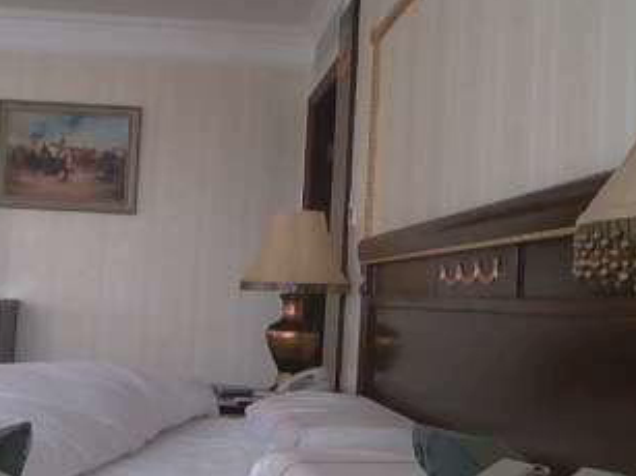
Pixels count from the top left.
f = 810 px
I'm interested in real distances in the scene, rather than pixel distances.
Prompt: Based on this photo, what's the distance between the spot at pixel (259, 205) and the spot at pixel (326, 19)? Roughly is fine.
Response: Approx. 1.0 m.

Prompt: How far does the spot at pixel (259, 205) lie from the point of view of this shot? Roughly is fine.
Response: Approx. 4.4 m.

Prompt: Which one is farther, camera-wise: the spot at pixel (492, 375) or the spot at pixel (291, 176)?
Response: The spot at pixel (291, 176).

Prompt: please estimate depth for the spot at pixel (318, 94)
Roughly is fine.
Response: Approx. 4.2 m.

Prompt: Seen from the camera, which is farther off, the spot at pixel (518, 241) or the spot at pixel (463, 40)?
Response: The spot at pixel (463, 40).

